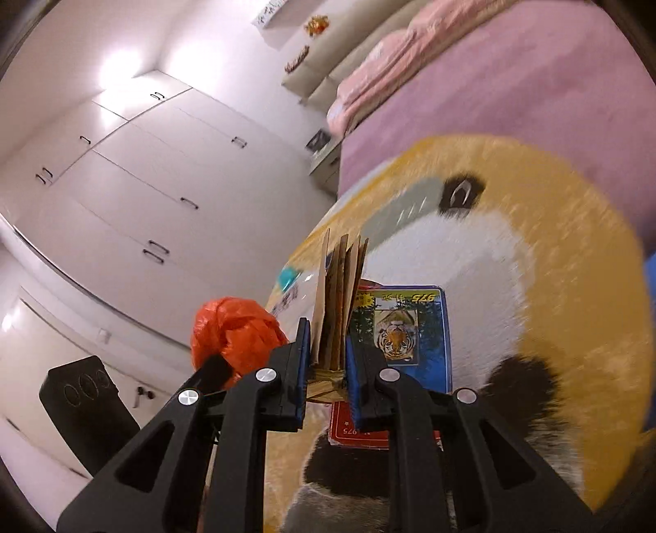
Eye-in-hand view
Q: What's the camera's distance to the point at (223, 285)?
A: About 121 cm.
Q: Estimate how far from the lens the point at (343, 453) is.
A: About 19 cm.
Q: Give me the direct distance from the point at (313, 65) to the point at (272, 227).
A: About 134 cm.
Q: Depth to the point at (506, 284), please.
A: About 14 cm.
Q: How much distance separates the camera from the point at (215, 240)?
A: About 129 cm.
Q: Between the point at (215, 240) and the point at (208, 74), what's the distance?
A: About 180 cm.
